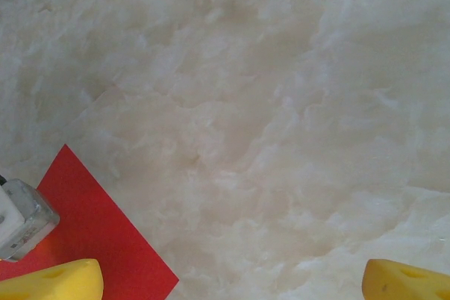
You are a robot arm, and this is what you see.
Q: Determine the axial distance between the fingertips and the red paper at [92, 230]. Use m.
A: 0.149
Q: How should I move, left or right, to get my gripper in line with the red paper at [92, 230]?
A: left
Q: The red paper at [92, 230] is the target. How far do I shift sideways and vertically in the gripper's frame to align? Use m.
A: left: 0.129, down: 0.102
